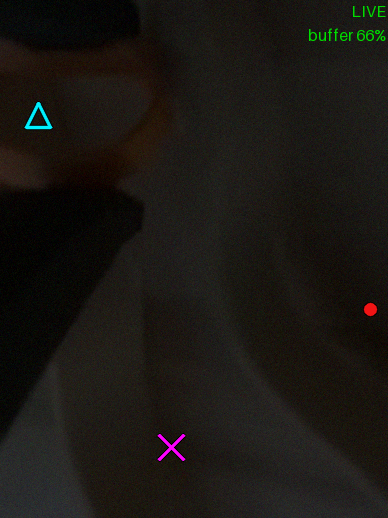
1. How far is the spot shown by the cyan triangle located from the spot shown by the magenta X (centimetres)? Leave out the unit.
5.1
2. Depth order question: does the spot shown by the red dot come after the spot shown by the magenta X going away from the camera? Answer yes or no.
no
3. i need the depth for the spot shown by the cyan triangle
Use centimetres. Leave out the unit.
12.1
